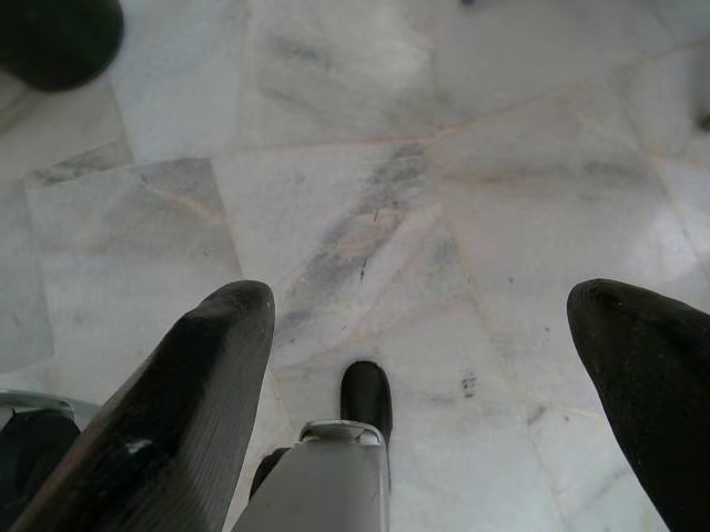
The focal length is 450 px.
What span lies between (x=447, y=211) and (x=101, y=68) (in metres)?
0.682

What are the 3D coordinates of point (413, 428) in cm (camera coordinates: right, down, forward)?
(8.7, 24.0, 63.5)

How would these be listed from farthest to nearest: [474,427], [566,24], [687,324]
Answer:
[566,24] > [474,427] > [687,324]

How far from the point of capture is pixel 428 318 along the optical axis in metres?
0.655

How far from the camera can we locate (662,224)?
667 millimetres

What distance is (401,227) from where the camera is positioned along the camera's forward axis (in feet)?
2.229

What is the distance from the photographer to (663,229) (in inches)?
26.22

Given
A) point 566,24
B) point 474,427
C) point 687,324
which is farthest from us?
point 566,24

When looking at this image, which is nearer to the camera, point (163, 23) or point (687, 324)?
point (687, 324)

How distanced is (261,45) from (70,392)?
2.109 ft

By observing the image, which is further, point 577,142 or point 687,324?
point 577,142

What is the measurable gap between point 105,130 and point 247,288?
2.756ft

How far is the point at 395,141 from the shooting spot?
2.310ft

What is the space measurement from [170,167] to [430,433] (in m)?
0.582

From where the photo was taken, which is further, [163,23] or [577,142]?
[163,23]

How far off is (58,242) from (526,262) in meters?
0.749

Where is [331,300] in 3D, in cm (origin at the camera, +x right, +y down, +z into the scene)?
(-3.1, 6.3, 67.3)

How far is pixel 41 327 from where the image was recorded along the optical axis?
724mm

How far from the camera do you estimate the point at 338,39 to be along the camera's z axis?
2.452 ft

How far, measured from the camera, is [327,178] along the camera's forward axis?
703 millimetres

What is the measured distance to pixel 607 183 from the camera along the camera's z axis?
0.681 meters

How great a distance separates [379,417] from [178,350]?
600 millimetres

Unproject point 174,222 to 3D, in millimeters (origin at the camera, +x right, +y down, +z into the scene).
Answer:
(-284, -58, 722)
